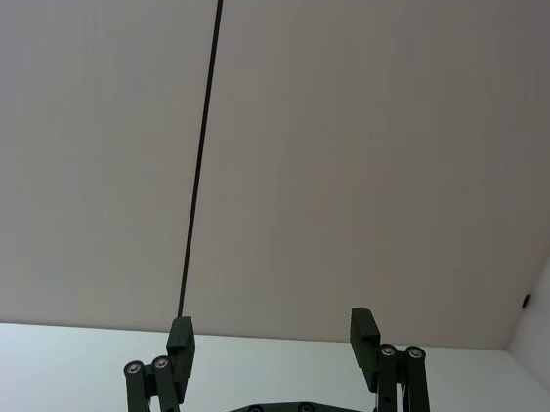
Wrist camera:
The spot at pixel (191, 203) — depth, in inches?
14.1 in
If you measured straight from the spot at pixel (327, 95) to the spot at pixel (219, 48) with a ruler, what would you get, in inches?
4.0 in
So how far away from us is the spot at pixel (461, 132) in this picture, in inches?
14.6 in
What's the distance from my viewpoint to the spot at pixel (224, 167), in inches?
13.8 in
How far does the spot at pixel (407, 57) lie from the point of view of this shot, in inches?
13.4 in
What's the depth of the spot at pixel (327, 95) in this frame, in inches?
13.5 in
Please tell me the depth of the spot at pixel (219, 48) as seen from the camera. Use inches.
12.4 in
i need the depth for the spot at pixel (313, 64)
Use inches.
13.0 in
